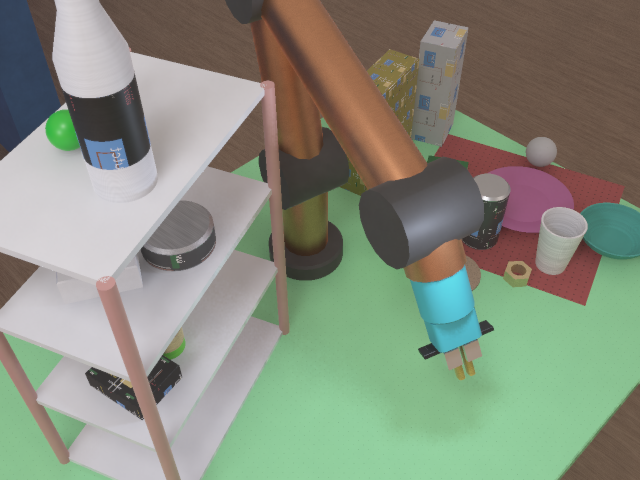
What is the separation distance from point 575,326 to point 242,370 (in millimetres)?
517

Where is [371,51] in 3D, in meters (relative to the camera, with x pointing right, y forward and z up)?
(0.241, 3.336, 0.881)

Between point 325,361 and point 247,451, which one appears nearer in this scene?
point 247,451

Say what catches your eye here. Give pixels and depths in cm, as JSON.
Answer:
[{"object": "can", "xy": [493, 211], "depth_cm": 114.8}, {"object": "nut", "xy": [519, 269], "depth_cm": 117.6}]

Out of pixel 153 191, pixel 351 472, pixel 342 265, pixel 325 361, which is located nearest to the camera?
pixel 153 191

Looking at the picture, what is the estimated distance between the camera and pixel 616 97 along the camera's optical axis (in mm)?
3072

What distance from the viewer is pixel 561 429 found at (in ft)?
3.237

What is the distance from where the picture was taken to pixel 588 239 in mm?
1224

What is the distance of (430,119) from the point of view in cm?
137.6

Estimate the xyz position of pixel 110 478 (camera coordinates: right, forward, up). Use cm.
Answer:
(-27.6, 94.1, -31.5)

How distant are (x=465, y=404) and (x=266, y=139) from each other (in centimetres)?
48.0

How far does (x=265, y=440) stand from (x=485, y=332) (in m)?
0.339

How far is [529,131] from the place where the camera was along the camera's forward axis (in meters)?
2.913

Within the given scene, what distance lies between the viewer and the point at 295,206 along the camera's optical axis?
1087 mm

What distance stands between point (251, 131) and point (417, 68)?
1.721 meters

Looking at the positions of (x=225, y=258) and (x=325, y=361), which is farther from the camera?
(x=325, y=361)

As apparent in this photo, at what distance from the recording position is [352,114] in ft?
2.658

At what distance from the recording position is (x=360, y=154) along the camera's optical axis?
2.643 ft
